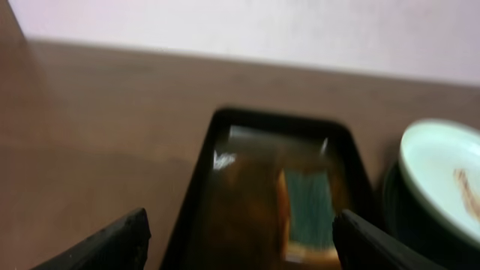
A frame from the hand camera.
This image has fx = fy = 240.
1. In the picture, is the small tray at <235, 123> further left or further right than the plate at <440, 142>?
left
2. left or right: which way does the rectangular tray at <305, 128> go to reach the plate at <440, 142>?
right
